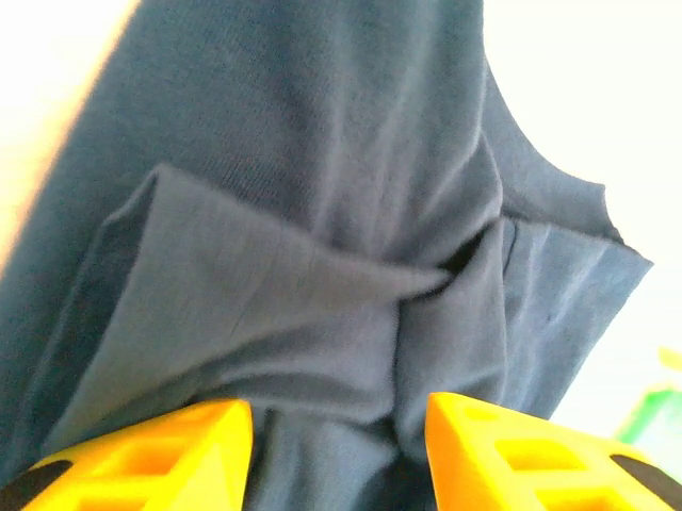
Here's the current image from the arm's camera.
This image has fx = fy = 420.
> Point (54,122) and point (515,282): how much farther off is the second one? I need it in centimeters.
8.0 centimeters.
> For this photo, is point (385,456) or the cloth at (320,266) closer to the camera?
The cloth at (320,266).
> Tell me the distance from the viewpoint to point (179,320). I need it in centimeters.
7.1 centimeters.
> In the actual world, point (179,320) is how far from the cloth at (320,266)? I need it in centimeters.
2.9 centimeters.
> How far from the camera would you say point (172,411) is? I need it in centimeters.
8.0 centimeters.
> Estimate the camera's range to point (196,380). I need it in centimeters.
7.8 centimeters.
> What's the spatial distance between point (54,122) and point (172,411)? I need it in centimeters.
5.4 centimeters.
